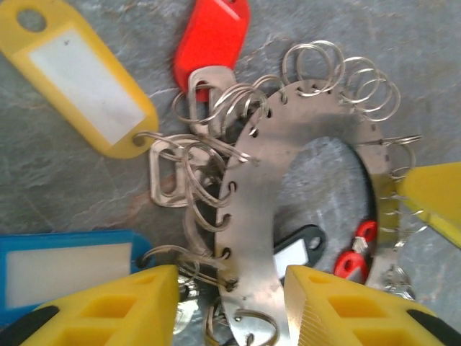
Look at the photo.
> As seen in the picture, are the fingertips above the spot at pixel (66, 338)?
yes
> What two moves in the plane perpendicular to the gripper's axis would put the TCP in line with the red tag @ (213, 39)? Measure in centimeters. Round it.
1 centimeter left, 7 centimeters up
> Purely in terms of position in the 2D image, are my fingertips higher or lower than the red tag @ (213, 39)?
lower
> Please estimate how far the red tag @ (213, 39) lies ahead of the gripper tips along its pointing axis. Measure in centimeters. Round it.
4 centimeters
